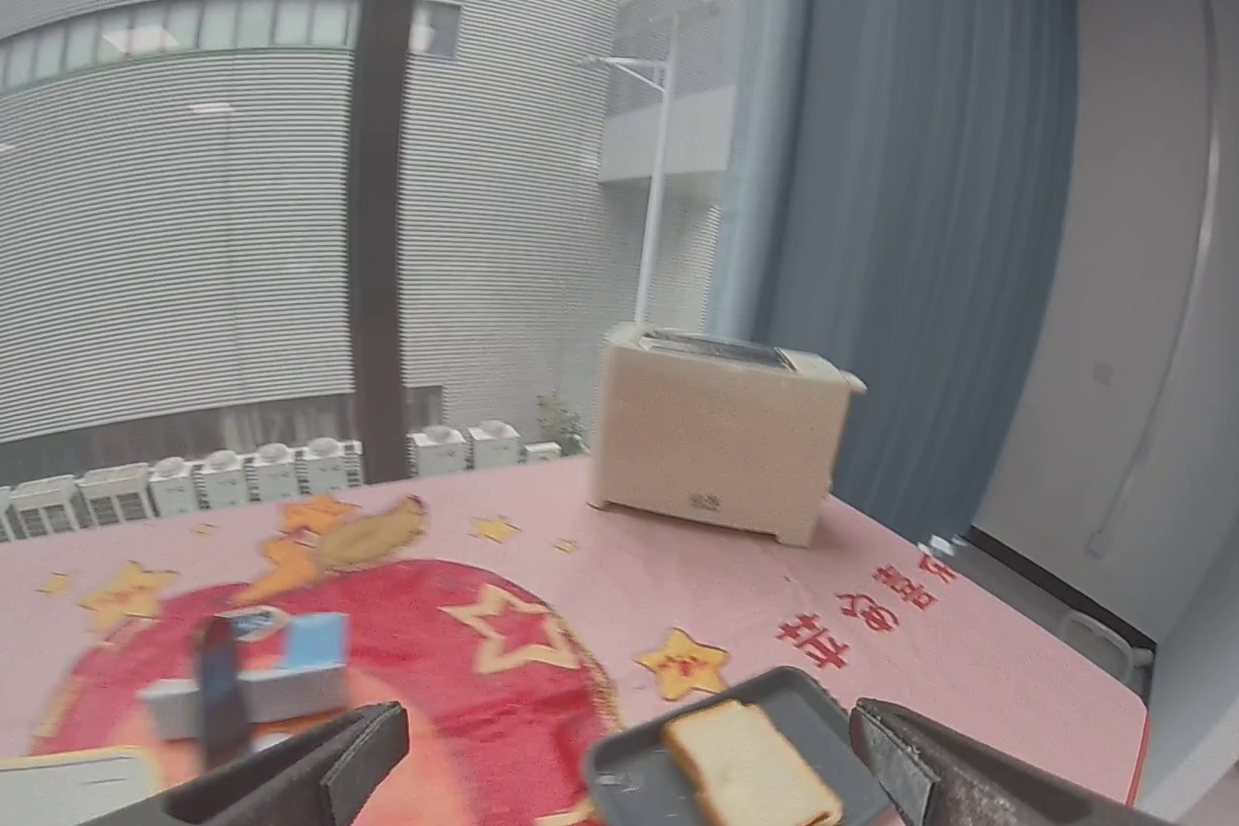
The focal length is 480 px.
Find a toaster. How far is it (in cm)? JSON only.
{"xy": [713, 432], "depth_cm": 41.8}
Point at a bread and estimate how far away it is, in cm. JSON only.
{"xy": [762, 796], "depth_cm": 20.9}
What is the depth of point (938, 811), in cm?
6.3
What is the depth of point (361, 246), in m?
0.549
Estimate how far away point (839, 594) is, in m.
0.384
